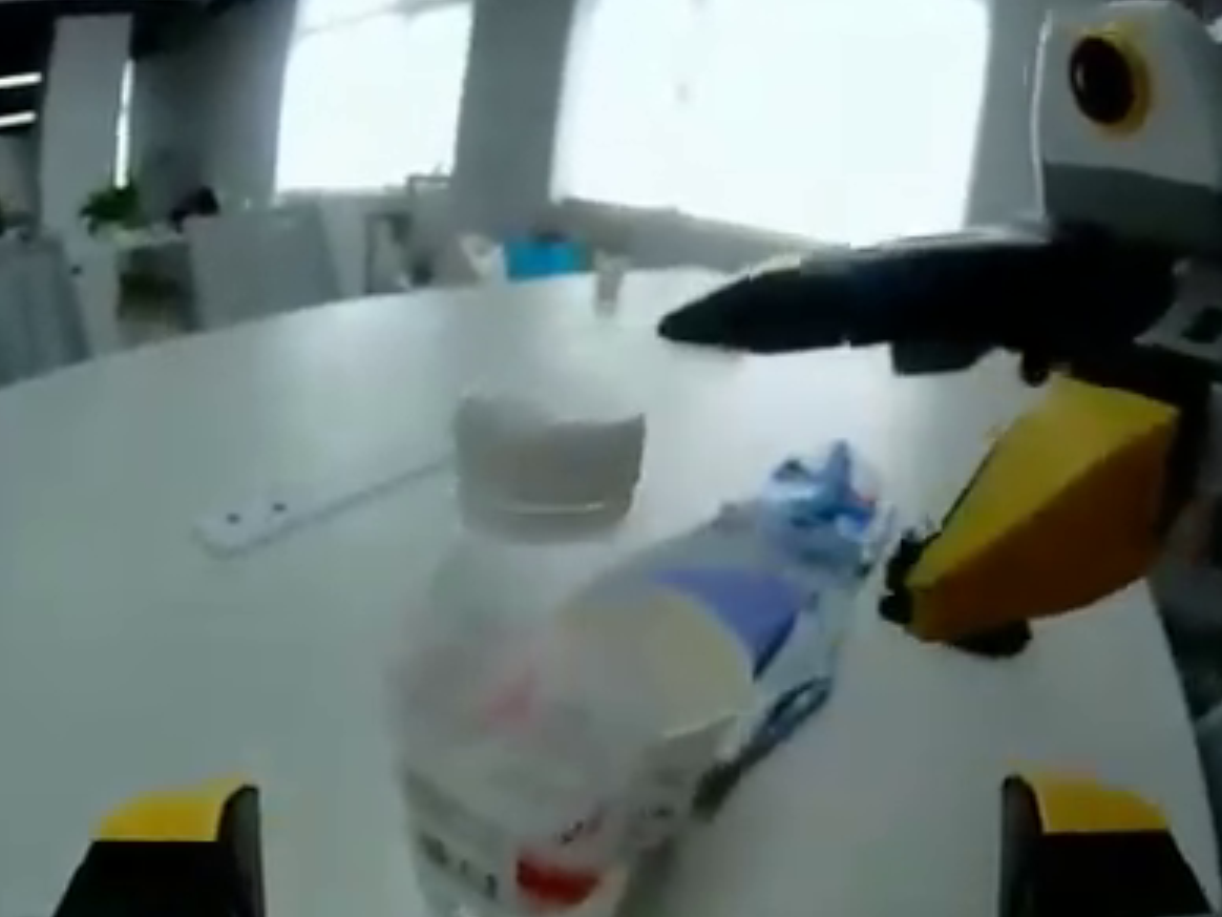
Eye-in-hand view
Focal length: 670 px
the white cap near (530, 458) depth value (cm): 10
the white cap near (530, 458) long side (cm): 3
